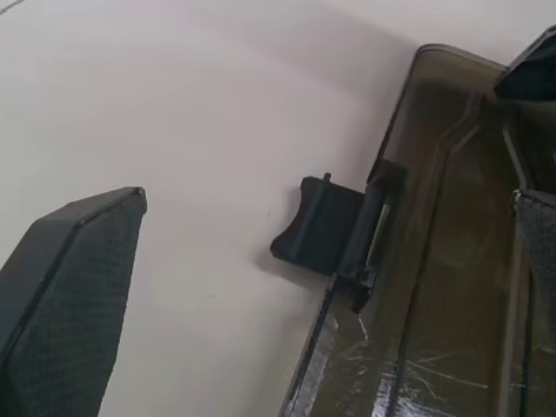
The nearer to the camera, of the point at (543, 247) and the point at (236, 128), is the point at (543, 247).
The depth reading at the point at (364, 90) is 0.22 m.
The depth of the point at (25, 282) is 0.07 m.
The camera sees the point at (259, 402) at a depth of 0.14 m.
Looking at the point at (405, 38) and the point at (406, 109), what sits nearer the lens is the point at (406, 109).
